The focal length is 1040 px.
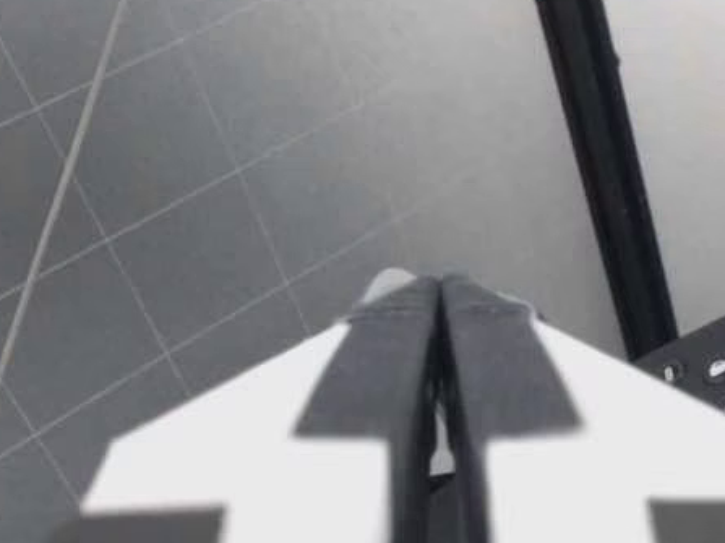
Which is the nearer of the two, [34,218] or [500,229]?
[34,218]

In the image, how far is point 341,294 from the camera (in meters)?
0.39

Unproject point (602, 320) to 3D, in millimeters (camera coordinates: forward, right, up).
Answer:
(464, 109, -22)

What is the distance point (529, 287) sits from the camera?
17.24 inches

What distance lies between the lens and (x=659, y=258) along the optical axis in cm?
44.5

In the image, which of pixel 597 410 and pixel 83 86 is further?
pixel 83 86

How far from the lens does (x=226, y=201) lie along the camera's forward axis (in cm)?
36.0

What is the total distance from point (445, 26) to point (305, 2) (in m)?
0.06

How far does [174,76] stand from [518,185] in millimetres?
150

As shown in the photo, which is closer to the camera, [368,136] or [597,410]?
[597,410]

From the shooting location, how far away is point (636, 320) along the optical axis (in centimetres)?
45.9

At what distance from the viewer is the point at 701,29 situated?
38.4cm

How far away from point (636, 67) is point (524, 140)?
5.4 centimetres

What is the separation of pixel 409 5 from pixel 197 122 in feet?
0.29

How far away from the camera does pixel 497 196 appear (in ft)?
1.37

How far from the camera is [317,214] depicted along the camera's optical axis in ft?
1.24

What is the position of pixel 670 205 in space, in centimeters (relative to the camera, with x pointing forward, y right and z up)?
(44.1, 13.4, 2.9)

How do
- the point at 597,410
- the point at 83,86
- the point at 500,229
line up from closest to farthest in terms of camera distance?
the point at 597,410 < the point at 83,86 < the point at 500,229

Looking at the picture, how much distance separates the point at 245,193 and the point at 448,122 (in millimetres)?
86

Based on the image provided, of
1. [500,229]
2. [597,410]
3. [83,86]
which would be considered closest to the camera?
[597,410]

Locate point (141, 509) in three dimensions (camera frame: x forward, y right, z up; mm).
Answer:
(62, -13, -14)

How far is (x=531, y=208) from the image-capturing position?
42.7cm

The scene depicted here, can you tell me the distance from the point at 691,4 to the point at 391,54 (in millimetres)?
115
